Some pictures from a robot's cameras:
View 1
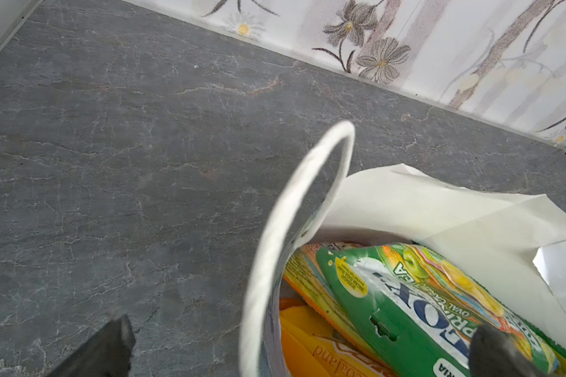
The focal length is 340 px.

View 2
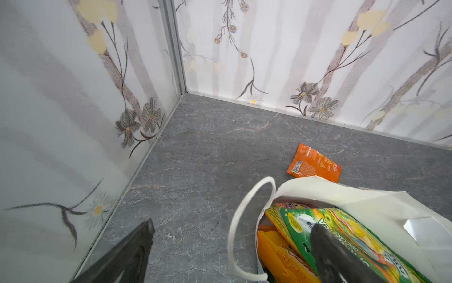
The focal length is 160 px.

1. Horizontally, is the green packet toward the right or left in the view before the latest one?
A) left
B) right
B
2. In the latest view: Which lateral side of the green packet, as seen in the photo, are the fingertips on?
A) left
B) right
A
